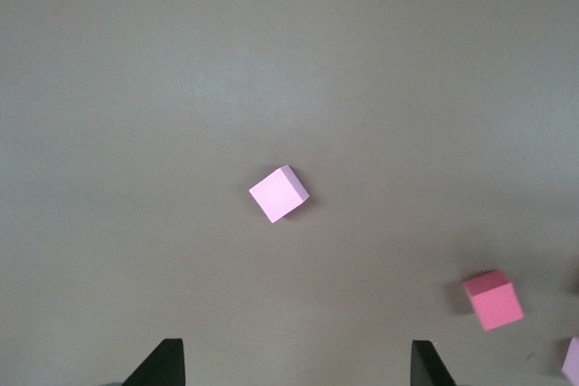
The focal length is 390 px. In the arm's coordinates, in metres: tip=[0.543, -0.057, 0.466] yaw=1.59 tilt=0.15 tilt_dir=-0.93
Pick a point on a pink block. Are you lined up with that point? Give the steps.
Pink block: pixel (280, 192)
Spot straight below the gripper: (350, 204)
Offset right in the picture ~ -0.101 m
Offset up in the picture ~ 0.027 m
Picture right, in the arm's axes = (cos(yaw), sin(yaw)) = (cos(1.59), sin(1.59)) = (-0.019, 1.000)
Picture up, in the arm's axes = (-sin(yaw), cos(yaw)) = (-1.000, -0.019)
Move = offset right * picture right + offset up * picture up = -0.101 * (-0.019, 1.000) + 0.027 * (-1.000, -0.019) = (-0.025, -0.102) m
Goal = tip + move = (0.543, -0.057) + (-0.025, -0.102) = (0.518, -0.159) m
Distance to move = sqrt((-0.025)**2 + (-0.102)**2) = 0.105 m
Lined up (within 0.02 m)? 0.105 >= 0.02, so no
